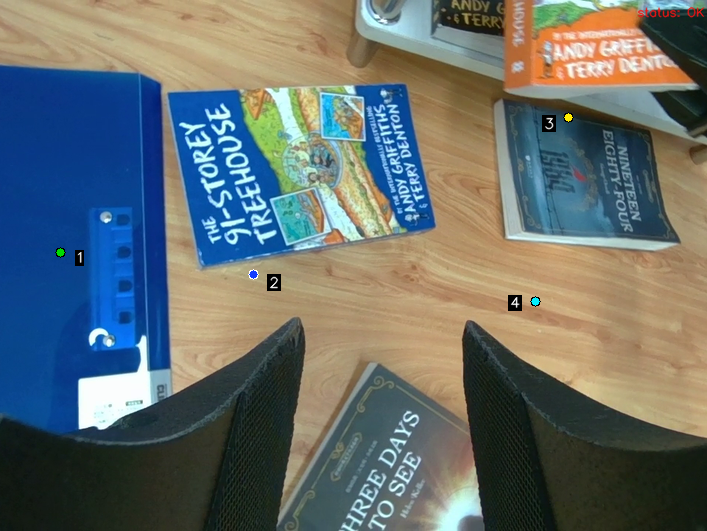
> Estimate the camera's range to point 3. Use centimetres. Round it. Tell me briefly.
It's roughly 50 cm from the lens.
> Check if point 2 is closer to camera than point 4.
Yes.
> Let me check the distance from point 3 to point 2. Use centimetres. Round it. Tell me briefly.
It's about 37 cm.
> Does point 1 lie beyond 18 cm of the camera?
Yes.
